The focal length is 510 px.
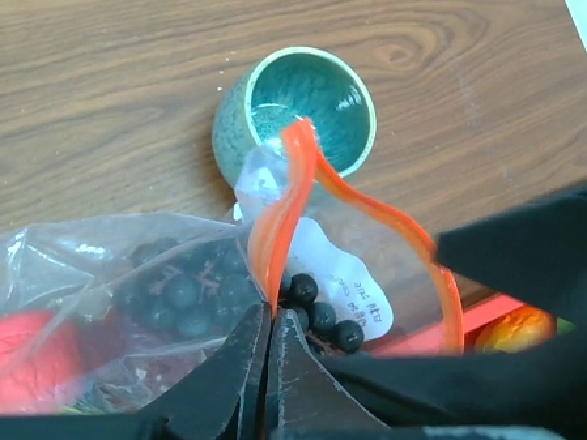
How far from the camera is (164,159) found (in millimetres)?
376

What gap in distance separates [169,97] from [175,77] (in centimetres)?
1.7

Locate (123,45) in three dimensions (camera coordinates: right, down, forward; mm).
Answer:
(-126, -130, 381)

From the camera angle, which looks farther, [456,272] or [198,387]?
[456,272]

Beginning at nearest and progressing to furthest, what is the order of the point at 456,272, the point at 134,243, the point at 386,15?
the point at 456,272 < the point at 134,243 < the point at 386,15

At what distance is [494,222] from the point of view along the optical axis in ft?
0.581

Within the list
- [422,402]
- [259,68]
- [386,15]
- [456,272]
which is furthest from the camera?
[386,15]

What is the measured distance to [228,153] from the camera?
0.340 meters

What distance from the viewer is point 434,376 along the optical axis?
3.86 inches

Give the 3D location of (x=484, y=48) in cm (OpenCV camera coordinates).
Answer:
(19.4, -17.4, 51.7)

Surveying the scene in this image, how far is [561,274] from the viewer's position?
166mm

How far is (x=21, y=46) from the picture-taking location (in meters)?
0.355

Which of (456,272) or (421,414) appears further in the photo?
(456,272)

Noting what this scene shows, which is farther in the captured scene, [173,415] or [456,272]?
[456,272]

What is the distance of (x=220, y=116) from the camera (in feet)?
1.132

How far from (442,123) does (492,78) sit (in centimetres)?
8.8

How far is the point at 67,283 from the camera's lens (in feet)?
1.091

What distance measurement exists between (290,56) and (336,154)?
81 mm

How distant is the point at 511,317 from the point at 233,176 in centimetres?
25.5

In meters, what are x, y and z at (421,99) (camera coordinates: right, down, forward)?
(0.119, -0.112, 0.474)

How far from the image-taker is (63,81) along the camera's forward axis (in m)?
0.361

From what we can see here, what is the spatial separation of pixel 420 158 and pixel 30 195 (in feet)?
1.036
